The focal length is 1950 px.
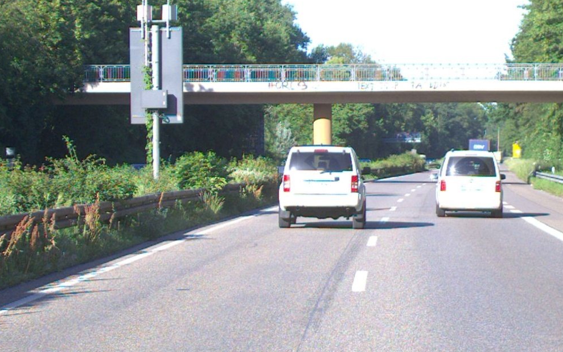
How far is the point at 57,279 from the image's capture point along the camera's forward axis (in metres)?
23.0

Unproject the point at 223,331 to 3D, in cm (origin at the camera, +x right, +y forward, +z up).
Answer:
(-50, 1679, -133)

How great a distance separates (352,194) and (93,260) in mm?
14013

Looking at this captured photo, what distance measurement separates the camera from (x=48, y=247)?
23938 mm

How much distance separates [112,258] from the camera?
27271mm

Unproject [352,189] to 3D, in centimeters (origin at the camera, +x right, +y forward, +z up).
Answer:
(146, 4032, -29)

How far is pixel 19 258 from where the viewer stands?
22.6 meters

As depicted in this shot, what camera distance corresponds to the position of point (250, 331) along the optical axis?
1685 cm

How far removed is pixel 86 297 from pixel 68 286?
5.92 ft

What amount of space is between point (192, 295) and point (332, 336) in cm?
429

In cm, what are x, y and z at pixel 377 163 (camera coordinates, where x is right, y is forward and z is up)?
(203, 4135, 27)

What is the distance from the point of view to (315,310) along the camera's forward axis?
19.1m

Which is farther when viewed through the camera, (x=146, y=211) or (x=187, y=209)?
(x=187, y=209)

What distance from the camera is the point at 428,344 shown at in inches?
629

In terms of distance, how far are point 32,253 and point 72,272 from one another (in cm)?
82

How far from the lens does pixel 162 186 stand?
40238mm

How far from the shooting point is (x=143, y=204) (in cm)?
3586

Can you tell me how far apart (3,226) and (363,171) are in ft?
60.8

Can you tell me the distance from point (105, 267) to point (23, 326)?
28.3 feet
